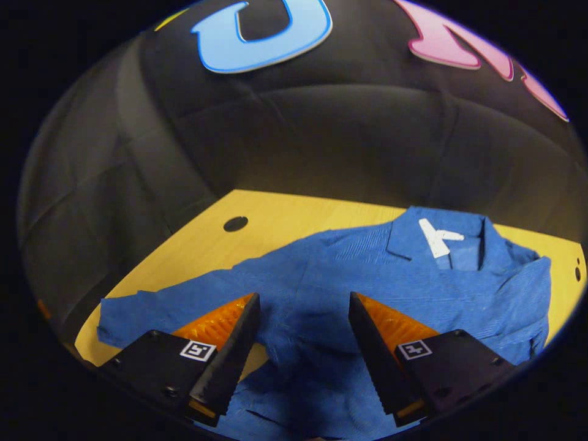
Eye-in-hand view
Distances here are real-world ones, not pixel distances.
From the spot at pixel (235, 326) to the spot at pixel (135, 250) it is 723 mm.
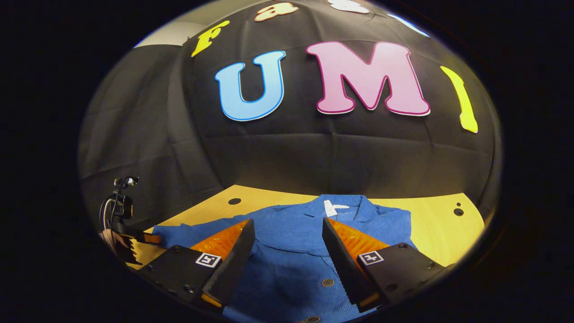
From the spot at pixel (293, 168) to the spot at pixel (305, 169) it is 47 mm.
